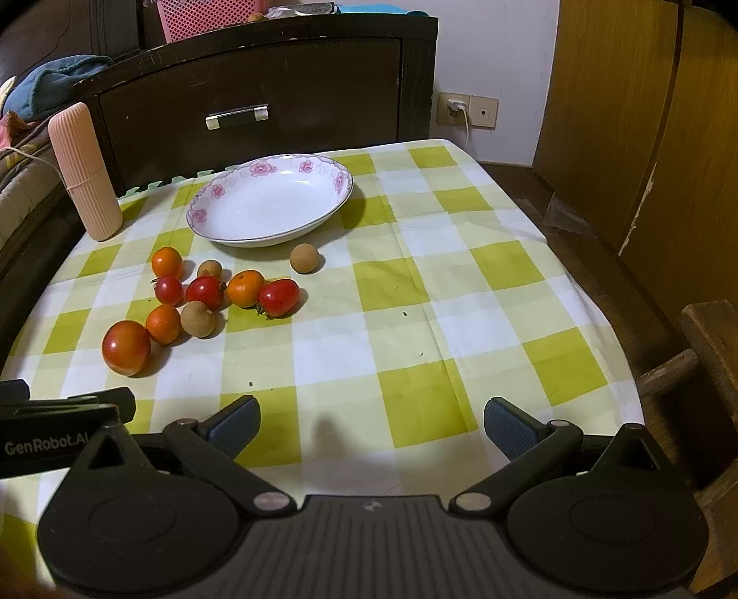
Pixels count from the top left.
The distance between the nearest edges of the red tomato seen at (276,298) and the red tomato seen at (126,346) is 3.5 inches.
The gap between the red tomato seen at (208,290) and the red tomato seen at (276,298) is 1.3 inches.
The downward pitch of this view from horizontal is 47 deg.
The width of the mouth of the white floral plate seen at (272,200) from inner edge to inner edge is 6.8 inches.
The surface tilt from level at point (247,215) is 4 deg.
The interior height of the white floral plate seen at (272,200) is 1.1 inches.
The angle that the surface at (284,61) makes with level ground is 88 deg.
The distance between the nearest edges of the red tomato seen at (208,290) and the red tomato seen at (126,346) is 1.9 inches.
